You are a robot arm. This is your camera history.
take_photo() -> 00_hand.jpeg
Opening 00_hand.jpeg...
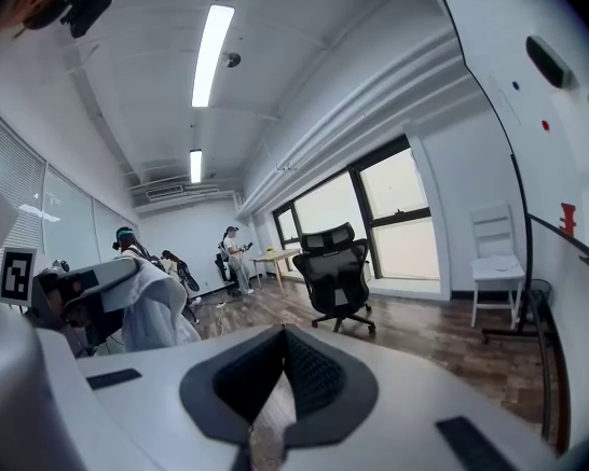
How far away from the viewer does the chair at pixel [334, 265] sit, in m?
1.08 meters
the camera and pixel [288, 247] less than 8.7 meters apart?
yes
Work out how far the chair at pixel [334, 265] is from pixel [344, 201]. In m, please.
1.67 meters
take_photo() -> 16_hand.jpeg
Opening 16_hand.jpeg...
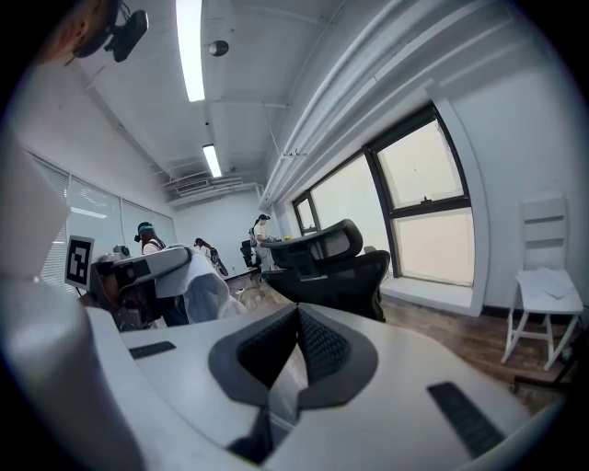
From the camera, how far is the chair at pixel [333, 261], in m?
0.44 meters
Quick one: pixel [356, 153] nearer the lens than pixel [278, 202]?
yes
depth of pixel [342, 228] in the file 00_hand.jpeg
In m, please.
0.96 meters
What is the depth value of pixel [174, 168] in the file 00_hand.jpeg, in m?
3.19 meters
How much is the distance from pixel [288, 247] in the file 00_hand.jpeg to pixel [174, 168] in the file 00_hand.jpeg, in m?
3.47 meters
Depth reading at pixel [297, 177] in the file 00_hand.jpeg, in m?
2.79 meters
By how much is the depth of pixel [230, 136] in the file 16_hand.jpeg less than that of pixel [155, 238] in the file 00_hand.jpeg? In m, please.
1.07 meters
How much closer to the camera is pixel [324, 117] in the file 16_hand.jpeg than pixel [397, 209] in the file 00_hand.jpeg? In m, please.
0.76 meters
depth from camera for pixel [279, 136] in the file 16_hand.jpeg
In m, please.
2.51 meters
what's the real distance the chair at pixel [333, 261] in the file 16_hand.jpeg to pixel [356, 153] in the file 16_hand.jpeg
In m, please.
1.74 meters
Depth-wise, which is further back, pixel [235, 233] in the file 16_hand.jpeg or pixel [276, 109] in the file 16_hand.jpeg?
pixel [235, 233] in the file 16_hand.jpeg
